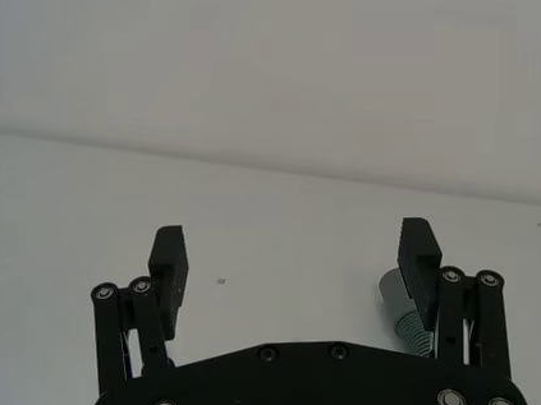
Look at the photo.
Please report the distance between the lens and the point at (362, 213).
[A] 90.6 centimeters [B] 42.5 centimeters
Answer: [B] 42.5 centimeters
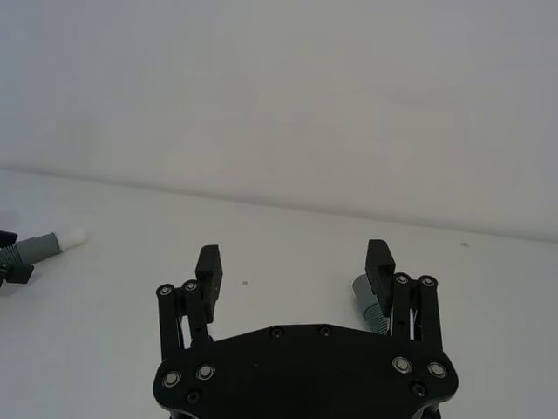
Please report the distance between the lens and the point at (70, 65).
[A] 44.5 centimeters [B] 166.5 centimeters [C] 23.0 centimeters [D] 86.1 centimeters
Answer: [A] 44.5 centimeters
